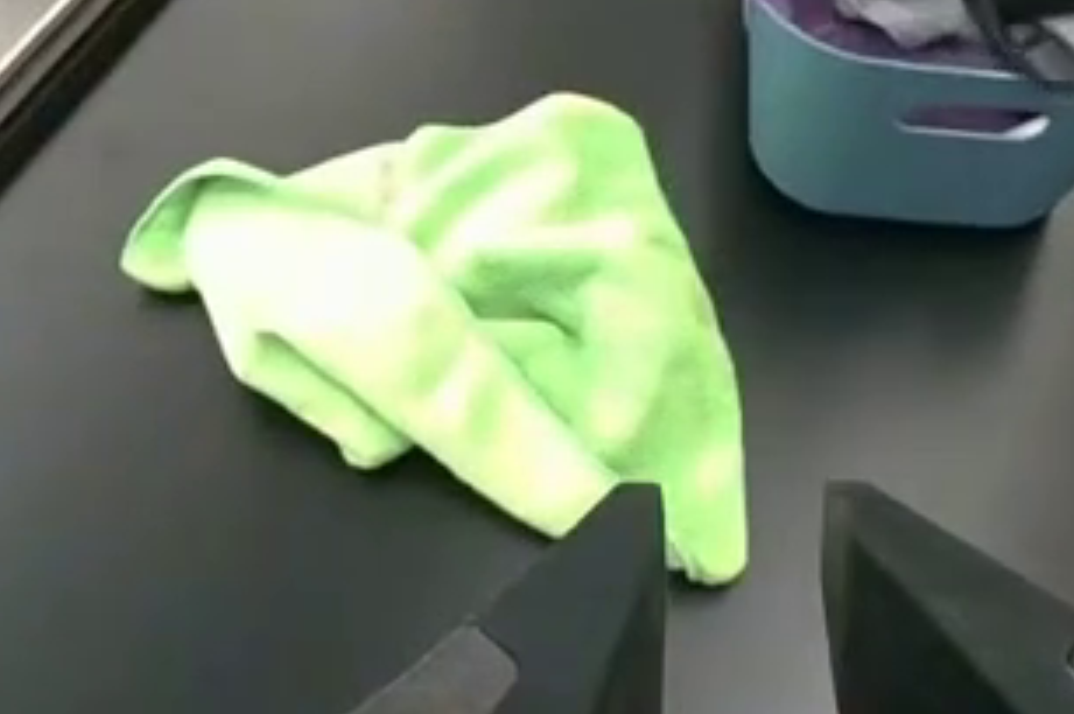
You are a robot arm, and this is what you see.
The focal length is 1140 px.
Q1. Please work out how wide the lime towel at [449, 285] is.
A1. around 25.0 cm

